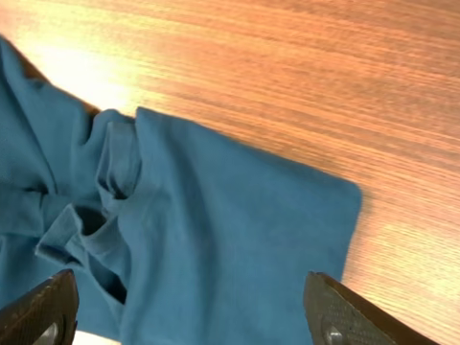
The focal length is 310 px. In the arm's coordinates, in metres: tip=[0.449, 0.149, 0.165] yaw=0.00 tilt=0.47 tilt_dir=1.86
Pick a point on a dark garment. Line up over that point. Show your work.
Dark garment: at (191, 223)
Spot straight below the gripper: (226, 218)
Gap right in the image ≈ -0.029 m
Gap up in the image ≈ -0.005 m
Image right, in the arm's axes = (cos(yaw), sin(yaw)) = (cos(0.00), sin(0.00)) = (1.000, 0.000)
Image up, in the arm's axes = (-sin(yaw), cos(yaw)) = (0.000, 1.000)
Move = gap right * image right + gap up * image up = -0.029 * (1.000, 0.000) + (-0.005) * (0.000, 1.000) = (-0.029, -0.005) m
Goal = tip + move = (0.449, 0.149) + (-0.029, -0.005) = (0.420, 0.144) m
Distance to move = sqrt((-0.029)^2 + (-0.005)^2) = 0.029 m
Lined up before moving (within 0.02 m)? 0.029 >= 0.02, so no
